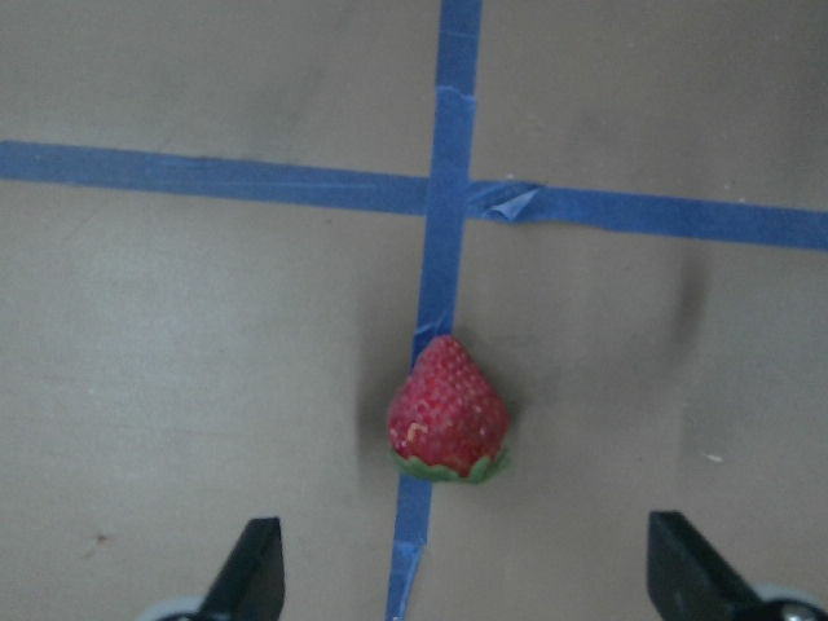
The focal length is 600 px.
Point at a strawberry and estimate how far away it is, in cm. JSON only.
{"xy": [446, 414], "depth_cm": 14.3}
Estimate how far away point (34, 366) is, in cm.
16.8
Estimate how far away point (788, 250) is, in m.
0.158
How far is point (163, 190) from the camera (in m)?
0.156
